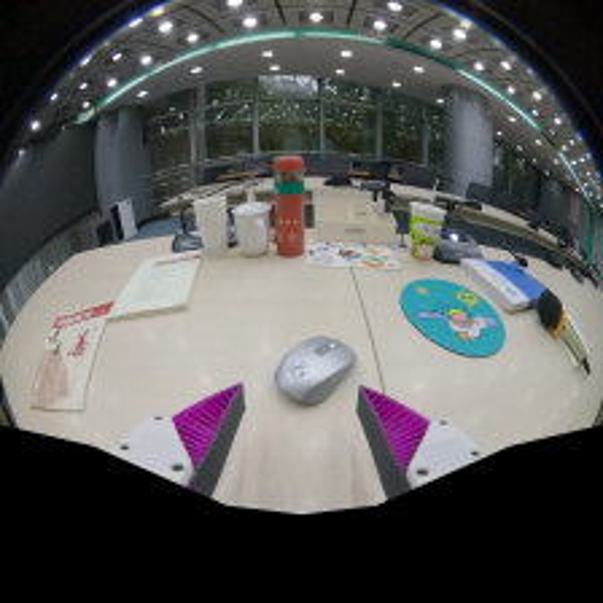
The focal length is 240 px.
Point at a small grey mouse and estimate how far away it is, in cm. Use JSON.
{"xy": [316, 367], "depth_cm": 23.0}
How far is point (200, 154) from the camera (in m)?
4.025
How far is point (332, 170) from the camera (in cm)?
241.3
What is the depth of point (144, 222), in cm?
406.7
